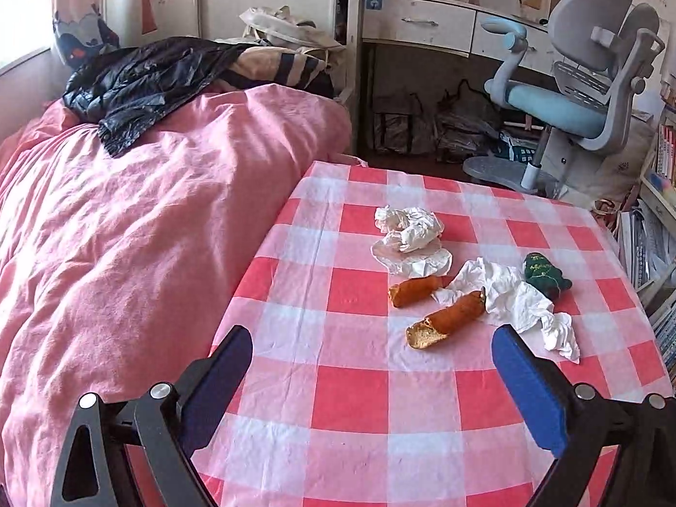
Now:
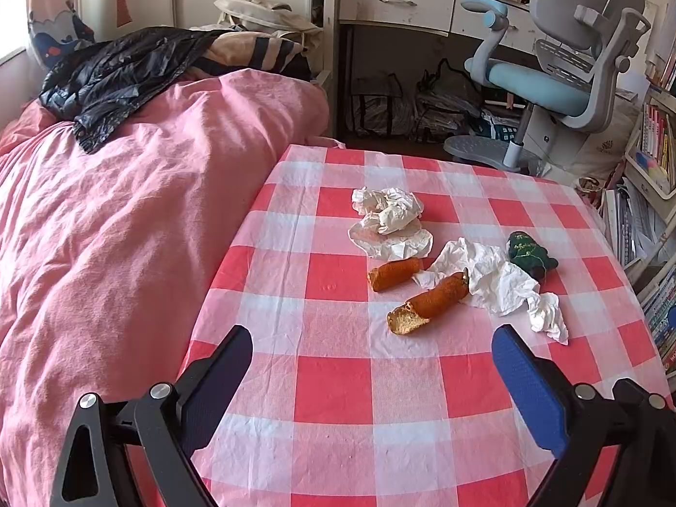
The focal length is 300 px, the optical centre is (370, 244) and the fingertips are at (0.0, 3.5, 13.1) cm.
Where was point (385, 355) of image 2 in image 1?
[403, 368]
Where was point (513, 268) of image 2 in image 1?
[528, 287]
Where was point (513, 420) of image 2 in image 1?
[523, 435]
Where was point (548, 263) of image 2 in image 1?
[562, 283]
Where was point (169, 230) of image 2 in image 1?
[194, 237]
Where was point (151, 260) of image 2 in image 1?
[176, 265]
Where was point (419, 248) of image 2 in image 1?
[438, 266]
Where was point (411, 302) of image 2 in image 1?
[429, 318]
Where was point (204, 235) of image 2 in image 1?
[229, 244]
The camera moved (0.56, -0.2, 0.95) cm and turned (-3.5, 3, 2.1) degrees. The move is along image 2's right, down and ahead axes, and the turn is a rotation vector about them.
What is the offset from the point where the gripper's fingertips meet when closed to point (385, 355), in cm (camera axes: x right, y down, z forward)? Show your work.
In image 1: (403, 368)
Lens distortion: small
Corrected for the turn = (403, 368) rotated by (3.5, -3, -2.1) degrees = (391, 346)
Parallax in y = 346 − 355 = -9 px, too small to triangulate
Depth ≈ 22.3 cm
Right of the camera ≈ 1.2 cm
Down from the camera ≈ 8.7 cm
Offset = (right, down, depth) − fingertips = (1.2, 8.7, 22.3) − (0.0, 3.5, 13.1) = (1.2, 5.2, 9.2) cm
Would closing now pinch that exact spot? no
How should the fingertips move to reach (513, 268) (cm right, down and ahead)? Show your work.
In image 1: (528, 287)
Lens distortion: too large to triangulate
Depth ≈ 26.4 cm
Right of the camera ≈ 13.7 cm
Down from the camera ≈ 2.2 cm
Offset = (right, down, depth) − fingertips = (13.7, 2.2, 26.4) − (0.0, 3.5, 13.1) = (13.7, -1.3, 13.3) cm
Would closing now pinch that exact spot? no
